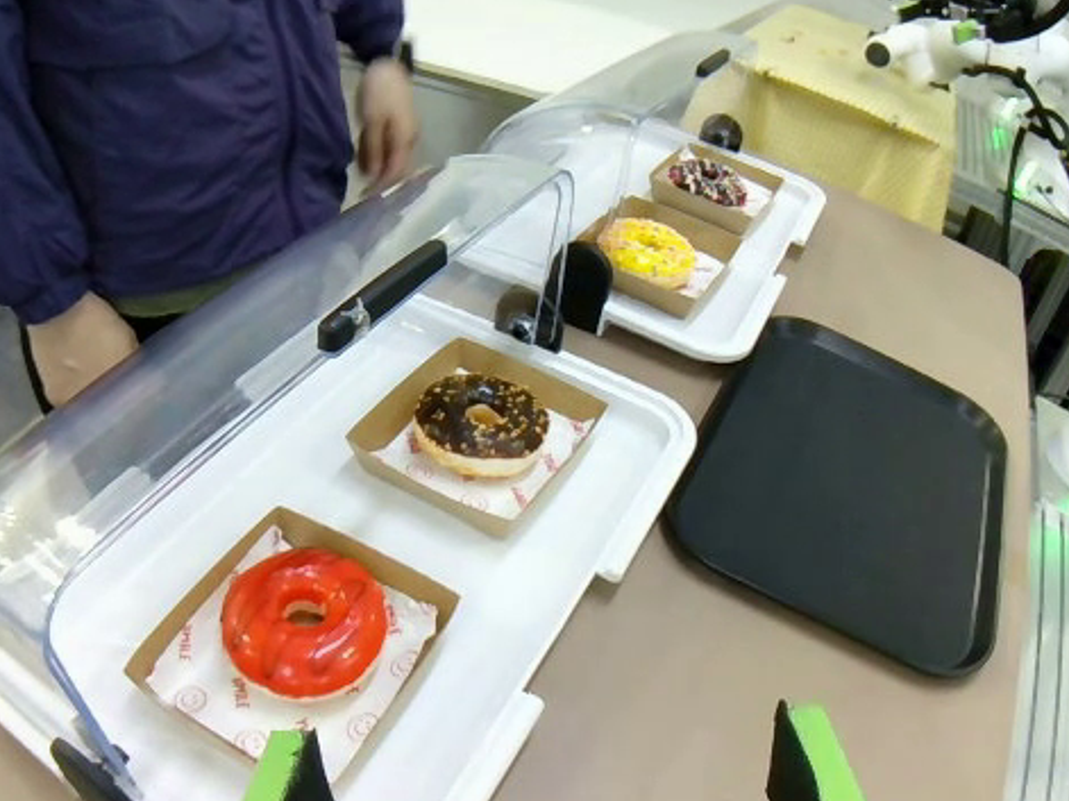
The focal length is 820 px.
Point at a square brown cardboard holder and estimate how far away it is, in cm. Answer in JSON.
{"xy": [377, 429], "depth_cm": 56.0}
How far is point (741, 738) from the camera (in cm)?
44.7
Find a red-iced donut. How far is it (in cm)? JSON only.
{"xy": [307, 622], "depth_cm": 44.4}
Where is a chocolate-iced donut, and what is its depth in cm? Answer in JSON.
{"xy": [477, 425], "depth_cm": 55.9}
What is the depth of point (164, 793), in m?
0.378
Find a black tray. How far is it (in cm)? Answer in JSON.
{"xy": [840, 488], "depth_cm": 60.0}
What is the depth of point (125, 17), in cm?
49.0
